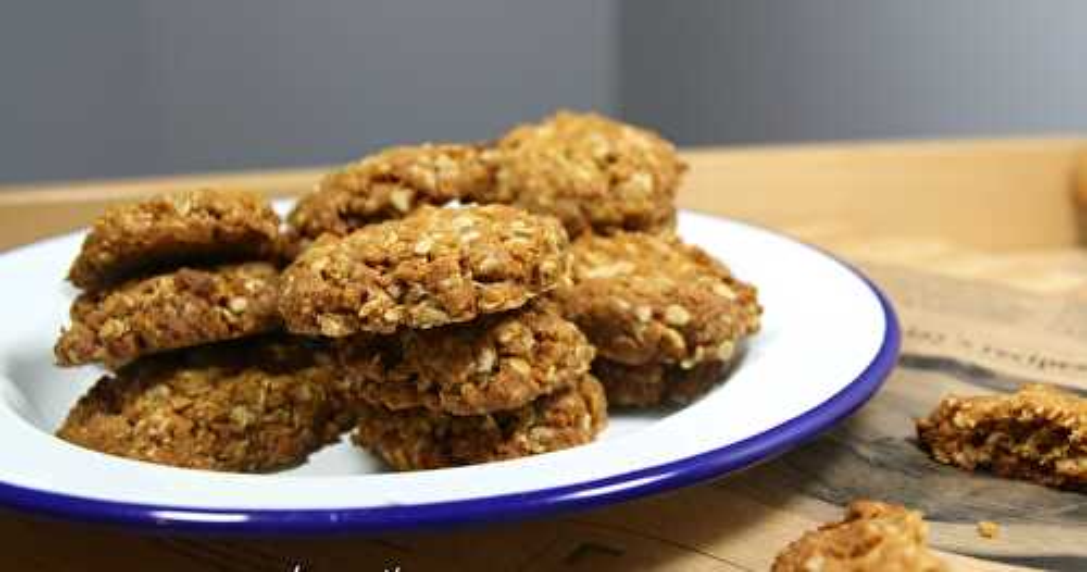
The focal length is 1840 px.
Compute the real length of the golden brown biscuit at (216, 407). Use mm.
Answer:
66 millimetres.
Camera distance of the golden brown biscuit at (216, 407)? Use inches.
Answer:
16.8 inches.
